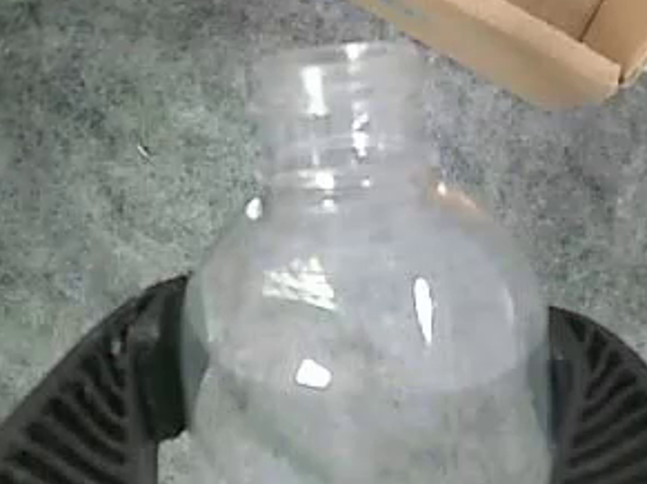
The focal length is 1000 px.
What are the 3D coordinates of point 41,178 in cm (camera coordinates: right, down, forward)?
(-5.9, -1.4, 21.5)

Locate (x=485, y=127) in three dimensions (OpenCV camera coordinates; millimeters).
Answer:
(35, -25, 215)

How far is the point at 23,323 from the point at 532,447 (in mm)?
130

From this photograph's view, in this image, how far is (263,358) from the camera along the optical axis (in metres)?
0.116

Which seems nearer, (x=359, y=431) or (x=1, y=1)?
(x=359, y=431)

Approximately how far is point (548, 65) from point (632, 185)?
6.0 cm

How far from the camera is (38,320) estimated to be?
21.5 centimetres

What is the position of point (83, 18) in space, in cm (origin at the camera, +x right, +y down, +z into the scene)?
(-5.1, -4.8, 21.4)

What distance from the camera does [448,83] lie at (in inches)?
8.46

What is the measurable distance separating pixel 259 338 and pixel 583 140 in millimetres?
123

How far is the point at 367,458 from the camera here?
0.117 meters

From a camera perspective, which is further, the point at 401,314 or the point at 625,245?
the point at 625,245

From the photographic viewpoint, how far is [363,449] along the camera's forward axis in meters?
0.117

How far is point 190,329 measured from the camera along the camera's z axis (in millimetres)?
121

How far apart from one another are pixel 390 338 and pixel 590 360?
0.024m

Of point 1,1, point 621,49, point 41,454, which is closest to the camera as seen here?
point 41,454

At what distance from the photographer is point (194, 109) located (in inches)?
8.44

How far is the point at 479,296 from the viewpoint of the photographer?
117 mm

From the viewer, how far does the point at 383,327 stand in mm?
115

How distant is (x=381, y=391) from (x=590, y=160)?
0.118m

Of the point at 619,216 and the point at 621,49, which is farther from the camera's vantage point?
the point at 619,216

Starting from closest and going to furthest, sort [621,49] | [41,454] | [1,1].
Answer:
[41,454], [621,49], [1,1]
